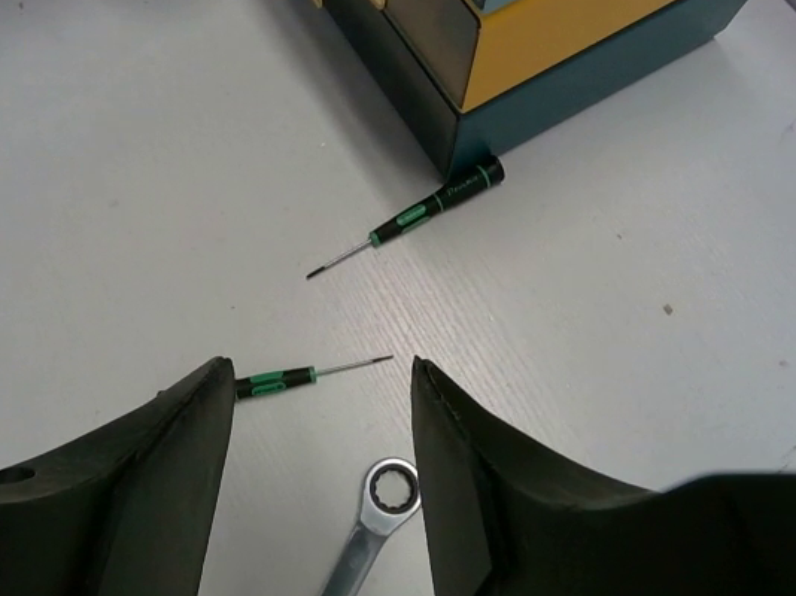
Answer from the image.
If this photo were turned upside down, which would then appear higher in it: the black-green screwdriver @ (486, 173) or the ratchet wrench @ (391, 501)?
=> the ratchet wrench
If a tool sits on the left side of the black-green screwdriver @ (486, 173) in the camera's view and pushes it sideways, will the black-green screwdriver @ (486, 173) move away from the gripper?
=> yes
